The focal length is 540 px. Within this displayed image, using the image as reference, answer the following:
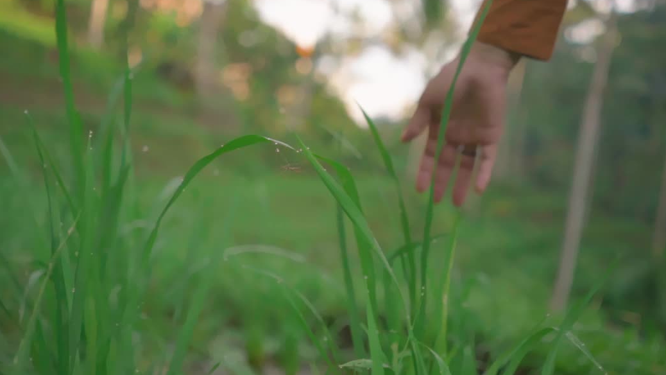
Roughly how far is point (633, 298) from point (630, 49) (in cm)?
511

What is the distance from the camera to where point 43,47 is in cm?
1233

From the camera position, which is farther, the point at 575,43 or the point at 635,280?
the point at 575,43

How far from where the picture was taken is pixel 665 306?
554cm

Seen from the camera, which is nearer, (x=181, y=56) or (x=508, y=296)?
(x=508, y=296)

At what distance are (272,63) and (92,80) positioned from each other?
8385mm

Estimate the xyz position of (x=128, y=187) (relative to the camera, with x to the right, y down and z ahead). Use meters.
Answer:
(-0.40, 0.00, 1.06)

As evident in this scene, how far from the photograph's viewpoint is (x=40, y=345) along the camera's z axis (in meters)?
0.63

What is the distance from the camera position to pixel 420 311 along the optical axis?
69cm

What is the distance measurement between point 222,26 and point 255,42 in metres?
1.29

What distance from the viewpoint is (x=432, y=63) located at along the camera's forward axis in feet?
47.7

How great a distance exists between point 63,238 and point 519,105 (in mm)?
16542

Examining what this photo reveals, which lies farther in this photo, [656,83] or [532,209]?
[532,209]

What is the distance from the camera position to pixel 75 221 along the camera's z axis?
581 millimetres

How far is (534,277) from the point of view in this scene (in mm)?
8145

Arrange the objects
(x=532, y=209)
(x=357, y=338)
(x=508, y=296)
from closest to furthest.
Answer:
(x=357, y=338) < (x=508, y=296) < (x=532, y=209)

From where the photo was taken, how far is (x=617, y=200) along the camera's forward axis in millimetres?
12965

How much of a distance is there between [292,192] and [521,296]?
454cm

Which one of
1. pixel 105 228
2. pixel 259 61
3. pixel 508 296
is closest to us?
pixel 105 228

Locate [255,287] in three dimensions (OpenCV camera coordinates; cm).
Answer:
(-22, 29, 153)

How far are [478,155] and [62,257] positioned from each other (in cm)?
80

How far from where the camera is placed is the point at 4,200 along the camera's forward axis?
169cm

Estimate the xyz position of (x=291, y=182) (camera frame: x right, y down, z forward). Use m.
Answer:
(-0.78, -0.09, 10.15)
